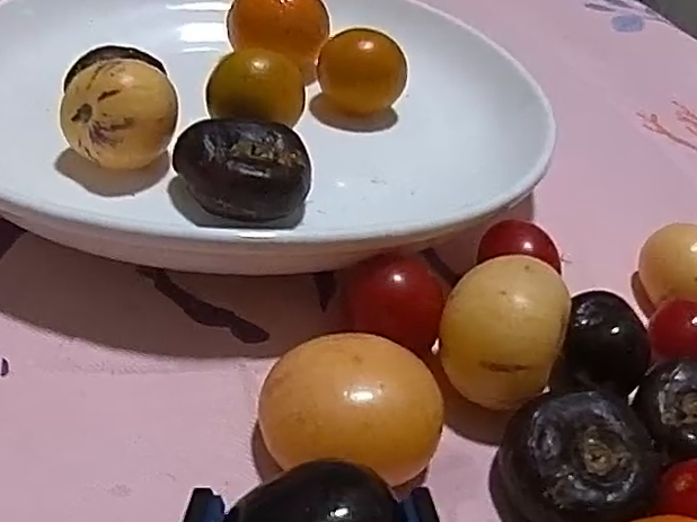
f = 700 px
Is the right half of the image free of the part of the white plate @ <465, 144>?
no

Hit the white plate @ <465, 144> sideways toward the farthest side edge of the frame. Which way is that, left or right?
left

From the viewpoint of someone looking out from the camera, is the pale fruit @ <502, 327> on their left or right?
right

